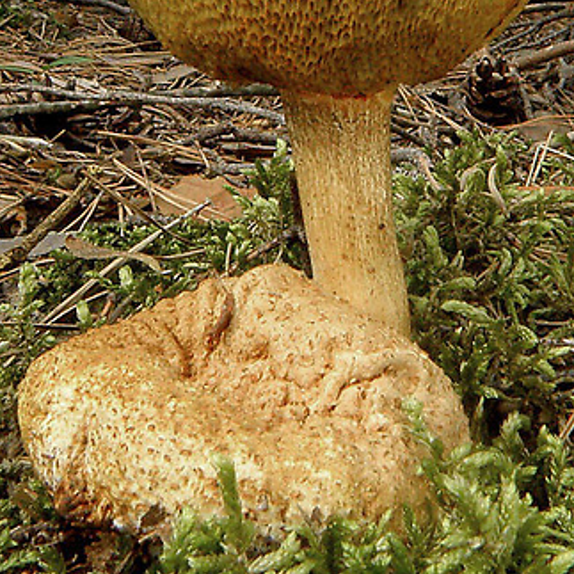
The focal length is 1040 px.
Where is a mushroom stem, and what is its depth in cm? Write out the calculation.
Pixel: (349, 199)
Edge pixels: (327, 96), (375, 318)
Size in pixels = √((375 - 327)² + (318 - 96)²) = 227 px
Real size ≈ 3.7 cm
Distance from the camera = focal length · real size / size in pixels = 1040 · 3.7 / 227 = 17.0 cm
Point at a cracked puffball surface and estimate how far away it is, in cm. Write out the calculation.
Pixel: (235, 407)
Edge pixels: (18, 414), (459, 400)
Size in pixels = √((459 - 18)² + (414 - 400)²) = 441 px
Real size ≈ 6.3 cm
Distance from the camera = focal length · real size / size in pixels = 1040 · 6.3 / 441 = 14.9 cm
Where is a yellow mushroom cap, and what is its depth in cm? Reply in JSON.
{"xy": [324, 0], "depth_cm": 14.3}
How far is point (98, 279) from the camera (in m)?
0.202
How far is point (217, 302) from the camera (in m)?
0.164
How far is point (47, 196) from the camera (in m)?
0.242
